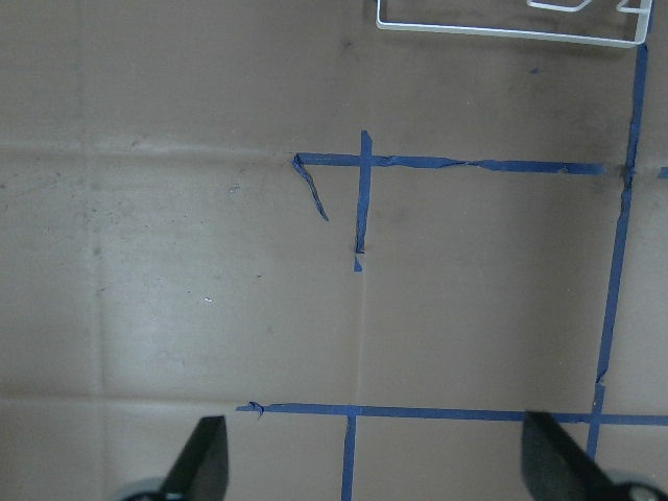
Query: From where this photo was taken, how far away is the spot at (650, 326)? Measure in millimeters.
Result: Looks like 462 mm.
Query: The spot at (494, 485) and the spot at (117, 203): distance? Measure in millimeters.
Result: Roughly 458 mm in a straight line.
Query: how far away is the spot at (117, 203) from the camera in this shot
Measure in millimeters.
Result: Its depth is about 443 mm.
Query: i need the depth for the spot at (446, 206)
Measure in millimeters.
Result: Close to 443 mm.
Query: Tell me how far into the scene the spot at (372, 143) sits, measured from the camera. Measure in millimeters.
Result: Somewhere near 434 mm.
